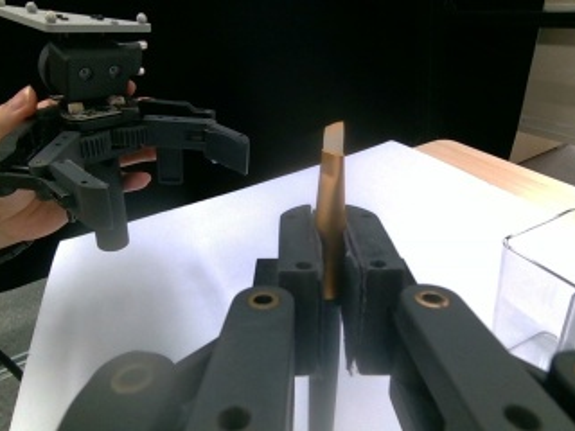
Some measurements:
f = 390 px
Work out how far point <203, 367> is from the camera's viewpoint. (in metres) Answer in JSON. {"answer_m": 0.064}
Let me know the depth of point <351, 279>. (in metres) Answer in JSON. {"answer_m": 0.082}
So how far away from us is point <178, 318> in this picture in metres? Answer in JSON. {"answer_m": 0.342}
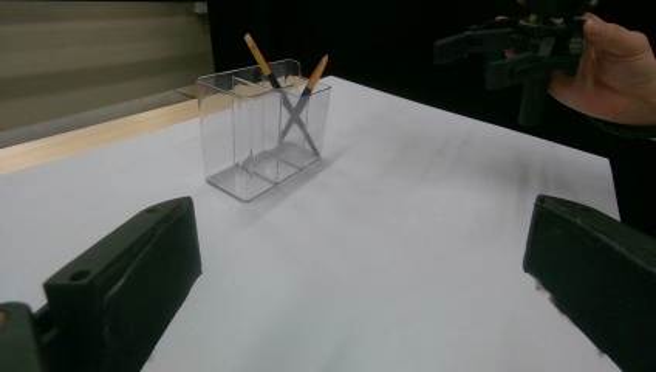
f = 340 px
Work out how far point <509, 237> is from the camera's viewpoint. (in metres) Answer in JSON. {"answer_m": 0.313}
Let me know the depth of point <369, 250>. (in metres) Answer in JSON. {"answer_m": 0.279}
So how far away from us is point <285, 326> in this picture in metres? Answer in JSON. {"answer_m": 0.212}
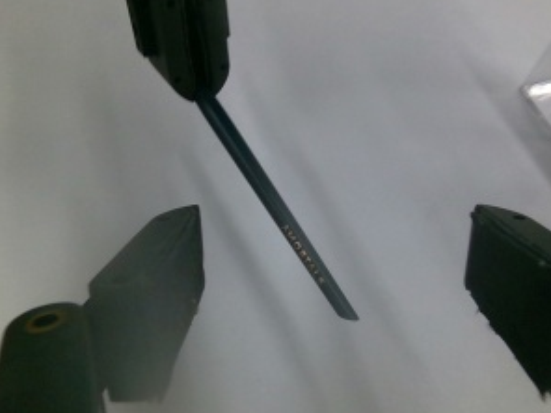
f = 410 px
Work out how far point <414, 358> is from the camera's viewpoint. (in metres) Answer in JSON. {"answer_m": 0.165}
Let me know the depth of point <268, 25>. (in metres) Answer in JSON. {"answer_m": 0.267}
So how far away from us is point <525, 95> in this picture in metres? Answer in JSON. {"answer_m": 0.234}
